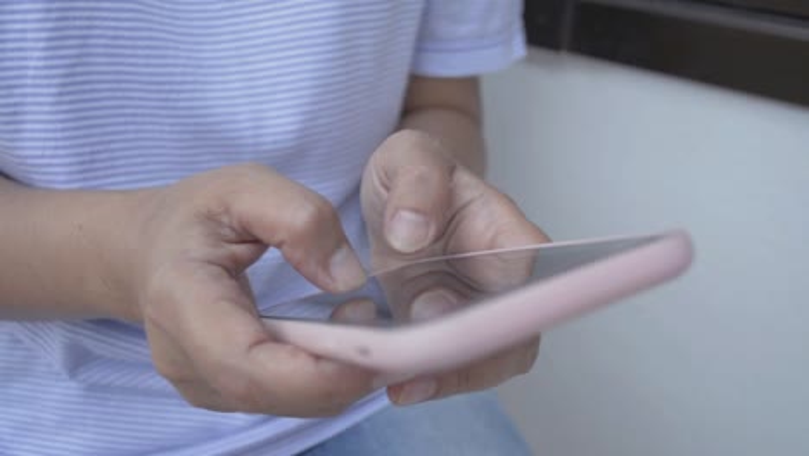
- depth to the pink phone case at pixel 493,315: 386 mm
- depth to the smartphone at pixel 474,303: 408 mm
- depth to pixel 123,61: 608 mm
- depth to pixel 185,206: 498 mm
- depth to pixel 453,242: 578 mm
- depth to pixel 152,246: 497 mm
